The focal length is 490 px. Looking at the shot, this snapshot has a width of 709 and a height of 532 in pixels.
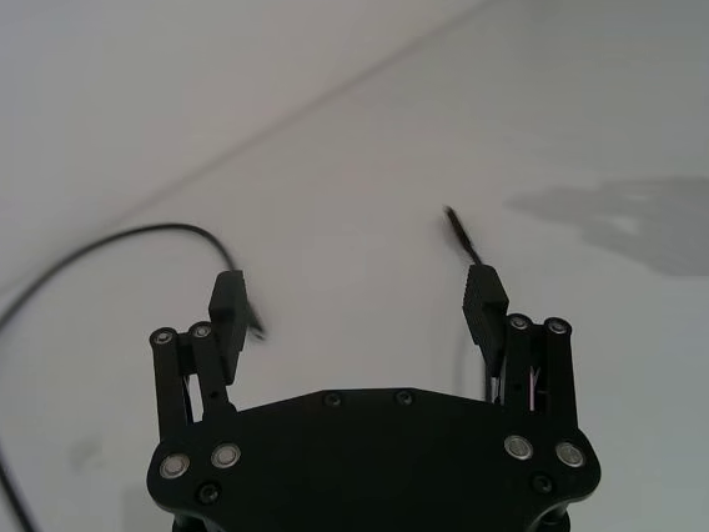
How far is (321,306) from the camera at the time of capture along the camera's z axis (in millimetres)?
325

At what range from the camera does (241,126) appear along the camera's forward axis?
18.69 inches

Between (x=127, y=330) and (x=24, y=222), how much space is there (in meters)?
0.12

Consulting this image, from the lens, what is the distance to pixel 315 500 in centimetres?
9.1

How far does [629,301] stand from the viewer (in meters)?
0.27

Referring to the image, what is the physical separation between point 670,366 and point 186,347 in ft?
0.73

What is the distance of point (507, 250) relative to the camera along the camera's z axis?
0.32m

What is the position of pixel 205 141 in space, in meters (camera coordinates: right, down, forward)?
(-0.138, -0.115, 0.448)

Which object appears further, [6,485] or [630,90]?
[630,90]

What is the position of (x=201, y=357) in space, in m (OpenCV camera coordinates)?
(-0.043, 0.026, 0.138)

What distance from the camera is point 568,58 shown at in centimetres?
49.9

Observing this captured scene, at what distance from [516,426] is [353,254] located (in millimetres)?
253

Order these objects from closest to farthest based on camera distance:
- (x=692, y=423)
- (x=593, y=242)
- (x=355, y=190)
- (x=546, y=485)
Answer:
(x=546, y=485) < (x=692, y=423) < (x=593, y=242) < (x=355, y=190)

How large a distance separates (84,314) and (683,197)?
41.9 cm

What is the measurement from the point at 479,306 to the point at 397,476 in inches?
2.80

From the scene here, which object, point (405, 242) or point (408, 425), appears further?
point (405, 242)

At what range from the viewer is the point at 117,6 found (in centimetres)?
35.0

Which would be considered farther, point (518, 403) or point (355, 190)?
point (355, 190)

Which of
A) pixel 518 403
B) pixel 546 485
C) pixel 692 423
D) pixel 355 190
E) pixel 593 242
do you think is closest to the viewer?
pixel 546 485

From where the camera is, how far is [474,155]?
1.337ft

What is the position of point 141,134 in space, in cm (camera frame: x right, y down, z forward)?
(-17.6, -10.9, 39.8)

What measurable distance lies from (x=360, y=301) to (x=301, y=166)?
0.627 ft

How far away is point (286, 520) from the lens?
8.8 cm
